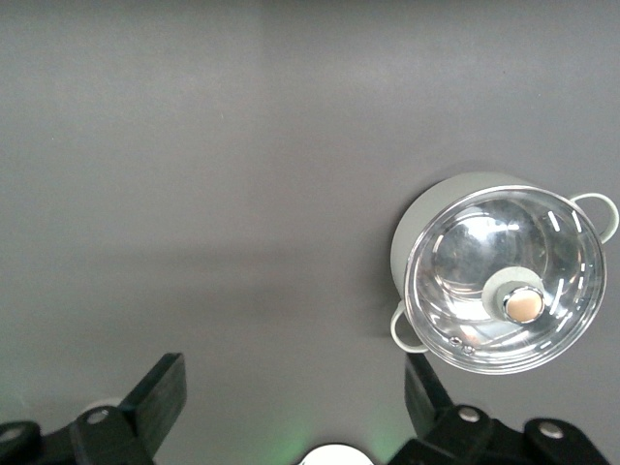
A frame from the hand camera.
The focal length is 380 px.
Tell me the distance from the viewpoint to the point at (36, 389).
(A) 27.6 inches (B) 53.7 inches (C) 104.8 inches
A
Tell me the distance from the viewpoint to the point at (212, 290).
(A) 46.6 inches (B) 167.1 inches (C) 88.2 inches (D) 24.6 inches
D
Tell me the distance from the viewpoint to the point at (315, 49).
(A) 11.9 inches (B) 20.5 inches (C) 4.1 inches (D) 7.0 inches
B
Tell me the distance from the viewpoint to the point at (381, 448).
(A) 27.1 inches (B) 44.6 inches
A
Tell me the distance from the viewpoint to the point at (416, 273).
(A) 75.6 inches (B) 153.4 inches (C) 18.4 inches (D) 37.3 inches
C
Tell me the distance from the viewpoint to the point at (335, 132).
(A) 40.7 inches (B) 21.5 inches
B
